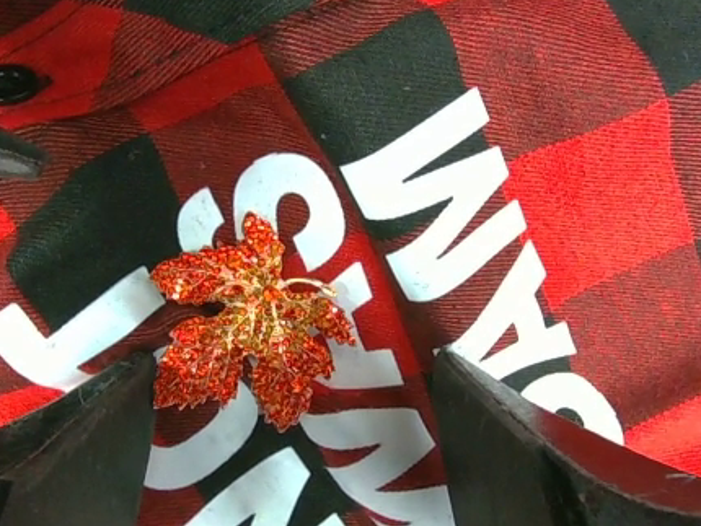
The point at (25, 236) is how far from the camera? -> Depth: 5.1 in.
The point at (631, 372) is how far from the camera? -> Depth: 6.4 in.
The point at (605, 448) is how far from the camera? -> Depth: 3.5 in.
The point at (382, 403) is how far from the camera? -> Depth: 6.0 in.
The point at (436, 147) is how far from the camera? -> Depth: 5.4 in.
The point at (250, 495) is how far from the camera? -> Depth: 6.1 in.
